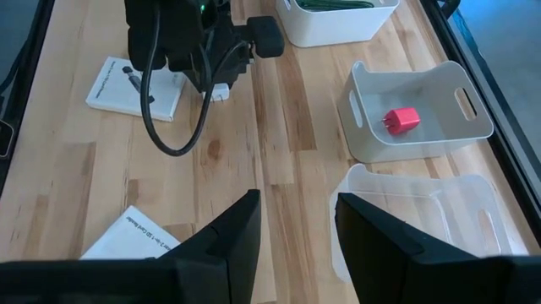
Tool tip moves 0.15 m along its heading. Still short of the pink block afterwards? yes
hmm, the pink block... left of my hand or right? right
